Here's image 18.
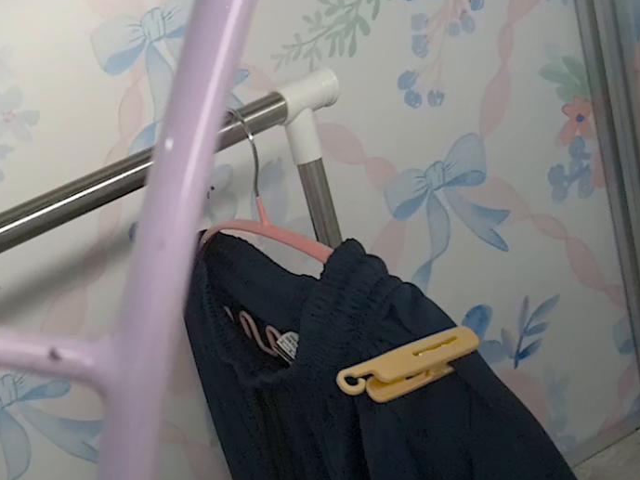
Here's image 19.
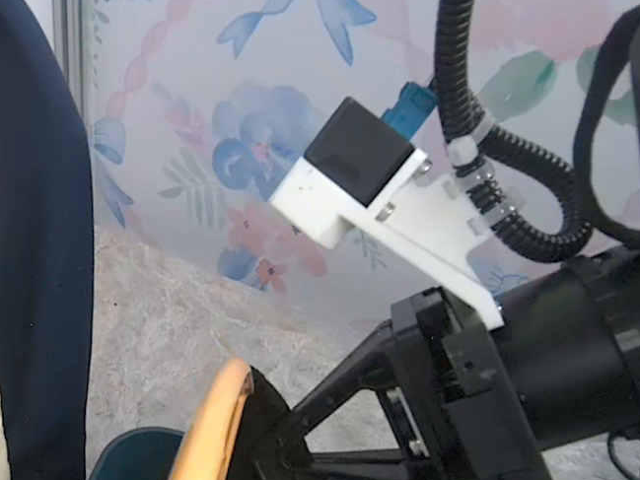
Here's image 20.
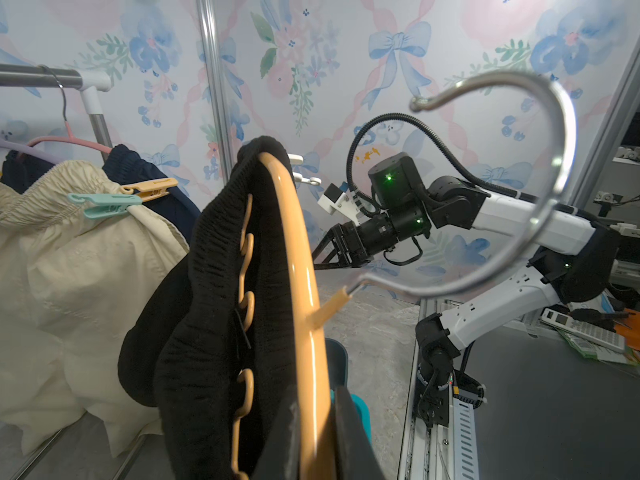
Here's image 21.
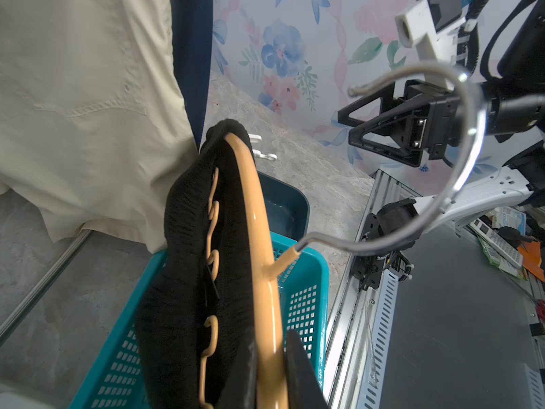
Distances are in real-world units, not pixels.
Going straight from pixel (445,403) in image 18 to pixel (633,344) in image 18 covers 0.711 m.
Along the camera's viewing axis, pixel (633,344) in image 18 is 1.012 m out.
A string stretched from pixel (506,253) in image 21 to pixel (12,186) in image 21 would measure 1.180 m.
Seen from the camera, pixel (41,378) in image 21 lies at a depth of 0.296 m.
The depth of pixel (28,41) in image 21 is 0.184 m.
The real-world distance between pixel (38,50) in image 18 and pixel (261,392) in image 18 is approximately 0.375 m.
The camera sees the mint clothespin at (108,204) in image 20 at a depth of 0.301 m.
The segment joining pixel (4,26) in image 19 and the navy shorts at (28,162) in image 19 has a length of 0.051 m.
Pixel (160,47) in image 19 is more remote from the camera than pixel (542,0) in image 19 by 0.133 m.
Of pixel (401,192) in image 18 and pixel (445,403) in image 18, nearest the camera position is pixel (445,403) in image 18.
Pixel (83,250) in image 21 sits 0.388 m from the camera.
